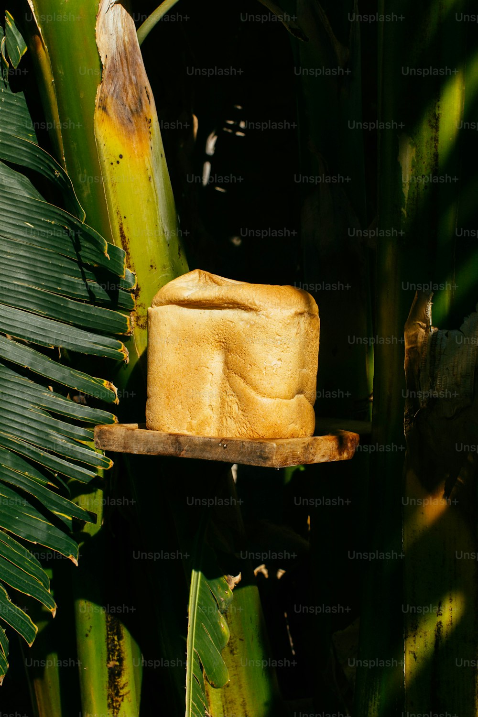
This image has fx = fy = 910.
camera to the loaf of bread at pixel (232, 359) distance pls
79.9 cm
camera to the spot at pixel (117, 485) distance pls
98.0 cm
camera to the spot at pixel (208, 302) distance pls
80.2 cm
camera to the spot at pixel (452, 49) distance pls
77.1 cm
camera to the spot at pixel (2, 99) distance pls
90.7 cm
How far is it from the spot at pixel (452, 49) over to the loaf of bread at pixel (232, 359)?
32.5 cm
